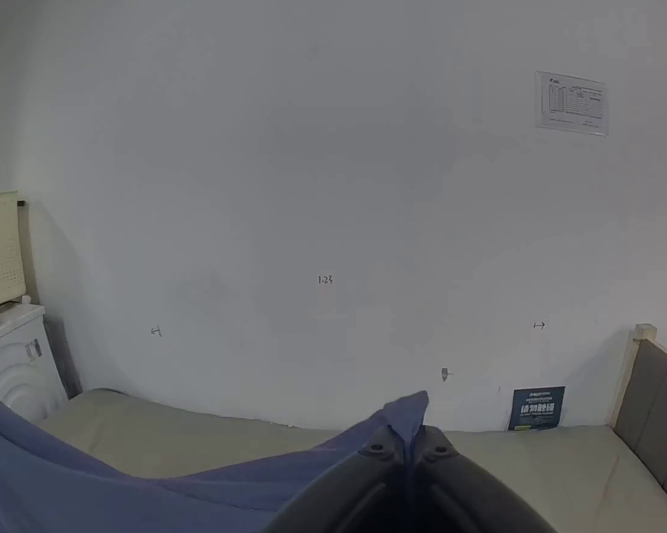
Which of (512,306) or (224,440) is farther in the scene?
(224,440)

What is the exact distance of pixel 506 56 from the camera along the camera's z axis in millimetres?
718

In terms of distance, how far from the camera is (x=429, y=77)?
2.557ft

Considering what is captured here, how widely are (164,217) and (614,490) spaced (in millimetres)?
1470

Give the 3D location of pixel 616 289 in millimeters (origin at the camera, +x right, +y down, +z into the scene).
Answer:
(809, 61, 760)

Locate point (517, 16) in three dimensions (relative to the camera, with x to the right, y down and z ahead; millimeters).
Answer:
(451, -697, 682)

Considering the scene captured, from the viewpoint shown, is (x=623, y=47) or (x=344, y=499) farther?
(x=623, y=47)

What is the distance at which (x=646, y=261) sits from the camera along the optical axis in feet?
2.36

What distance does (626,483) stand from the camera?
1.661ft

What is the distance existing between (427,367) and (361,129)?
681 millimetres

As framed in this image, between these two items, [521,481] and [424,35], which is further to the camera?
[424,35]

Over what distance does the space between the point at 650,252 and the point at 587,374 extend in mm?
435

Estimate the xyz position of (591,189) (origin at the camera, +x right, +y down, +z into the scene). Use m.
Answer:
(0.681, -0.222, 0.731)

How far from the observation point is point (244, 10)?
2.771ft

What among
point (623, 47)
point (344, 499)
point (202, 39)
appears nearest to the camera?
point (344, 499)

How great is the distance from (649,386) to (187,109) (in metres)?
1.54

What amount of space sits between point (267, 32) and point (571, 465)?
146.9 centimetres

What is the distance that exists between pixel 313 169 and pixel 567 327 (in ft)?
2.78

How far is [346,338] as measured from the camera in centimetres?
96.8

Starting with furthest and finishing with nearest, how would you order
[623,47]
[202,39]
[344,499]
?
[202,39] → [623,47] → [344,499]

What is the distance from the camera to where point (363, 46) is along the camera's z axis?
79.9 centimetres

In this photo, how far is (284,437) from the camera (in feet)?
3.16

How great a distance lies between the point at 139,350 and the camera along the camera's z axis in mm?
1166
